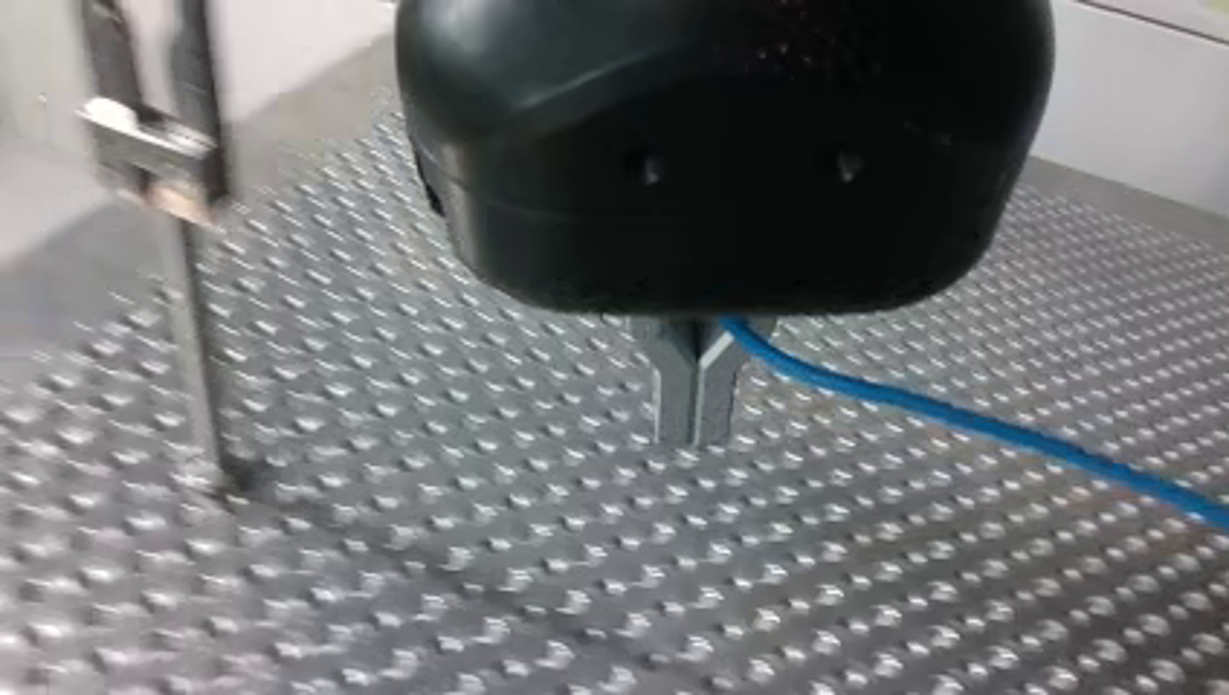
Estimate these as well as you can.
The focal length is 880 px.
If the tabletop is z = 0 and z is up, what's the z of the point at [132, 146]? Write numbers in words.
five inches
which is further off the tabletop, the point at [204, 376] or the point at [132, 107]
the point at [132, 107]
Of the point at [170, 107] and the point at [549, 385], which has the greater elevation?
the point at [170, 107]
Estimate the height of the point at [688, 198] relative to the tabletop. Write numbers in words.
eight inches
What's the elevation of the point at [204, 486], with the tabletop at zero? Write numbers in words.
zero inches
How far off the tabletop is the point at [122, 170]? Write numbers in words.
four inches
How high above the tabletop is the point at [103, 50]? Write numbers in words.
six inches
